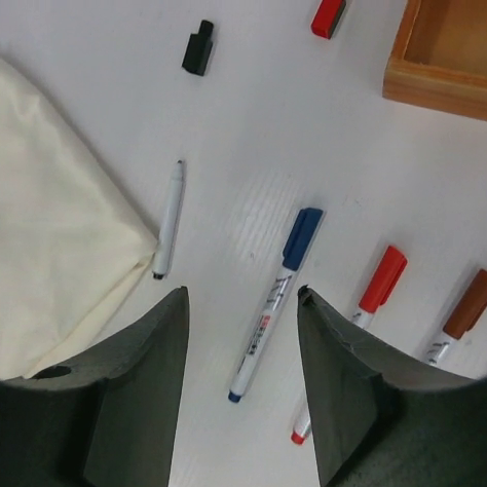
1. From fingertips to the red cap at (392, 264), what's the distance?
0.122 m.
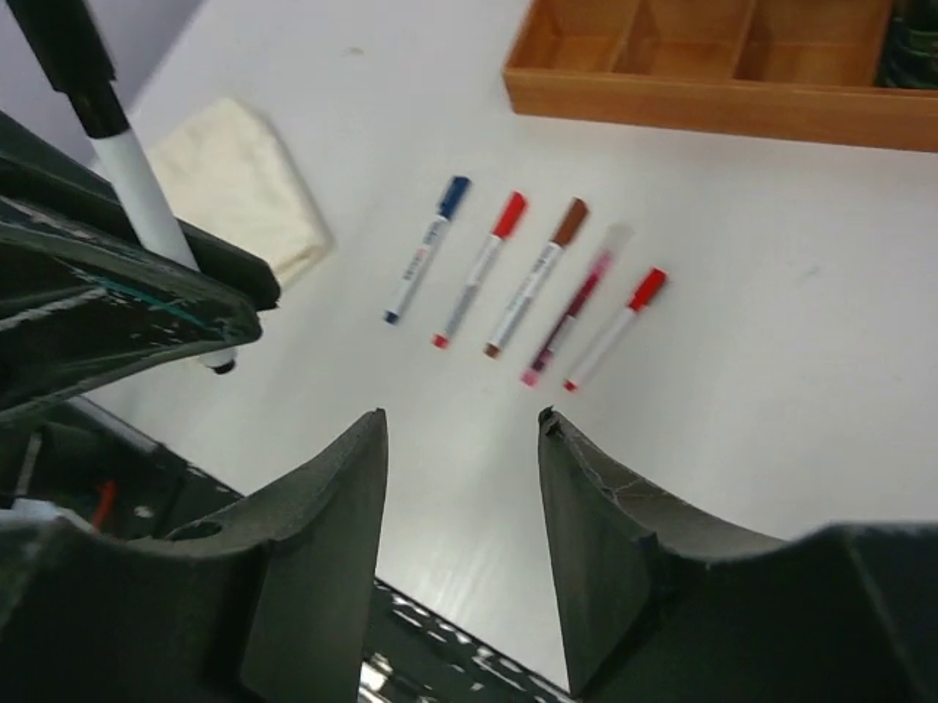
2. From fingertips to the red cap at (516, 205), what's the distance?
0.336 m.
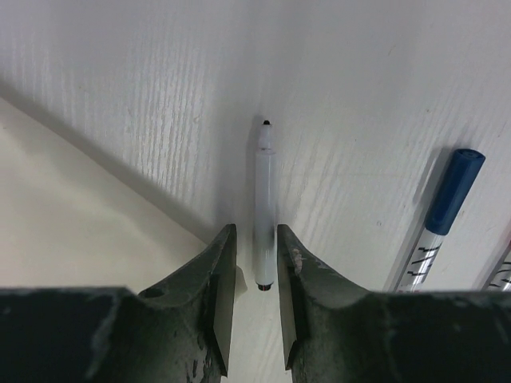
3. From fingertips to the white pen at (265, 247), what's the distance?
0.011 m.
